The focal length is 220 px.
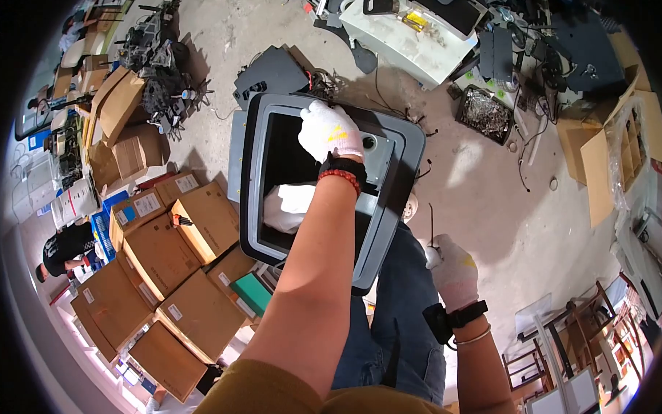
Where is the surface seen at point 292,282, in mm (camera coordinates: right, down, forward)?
(-41, 78, 221)

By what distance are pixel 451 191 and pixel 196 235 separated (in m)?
1.26

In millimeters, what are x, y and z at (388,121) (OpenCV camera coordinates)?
(98, -149, 357)

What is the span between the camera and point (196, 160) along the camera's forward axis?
1235mm

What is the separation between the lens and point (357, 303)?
1.791 feet

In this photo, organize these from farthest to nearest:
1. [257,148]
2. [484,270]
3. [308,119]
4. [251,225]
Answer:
[484,270], [251,225], [257,148], [308,119]

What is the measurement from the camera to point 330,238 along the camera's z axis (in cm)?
24.5

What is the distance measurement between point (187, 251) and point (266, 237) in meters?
0.76

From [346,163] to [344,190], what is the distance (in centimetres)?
4.6

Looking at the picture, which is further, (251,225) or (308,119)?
(251,225)

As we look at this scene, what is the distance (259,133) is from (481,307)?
20.19 inches

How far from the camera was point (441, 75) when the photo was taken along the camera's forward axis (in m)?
0.59

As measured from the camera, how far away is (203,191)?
1146mm

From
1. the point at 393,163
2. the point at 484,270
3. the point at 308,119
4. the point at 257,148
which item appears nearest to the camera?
the point at 308,119

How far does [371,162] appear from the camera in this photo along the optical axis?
58.8 cm

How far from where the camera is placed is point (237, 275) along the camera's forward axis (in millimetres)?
1167

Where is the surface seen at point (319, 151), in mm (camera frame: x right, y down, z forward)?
(-18, -85, 335)

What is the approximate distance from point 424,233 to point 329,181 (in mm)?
810

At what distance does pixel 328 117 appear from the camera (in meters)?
0.32

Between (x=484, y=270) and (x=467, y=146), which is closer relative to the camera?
(x=467, y=146)

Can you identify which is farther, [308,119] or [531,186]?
[531,186]

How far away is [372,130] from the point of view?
1.181 ft

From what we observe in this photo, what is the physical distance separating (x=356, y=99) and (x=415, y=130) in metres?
0.63
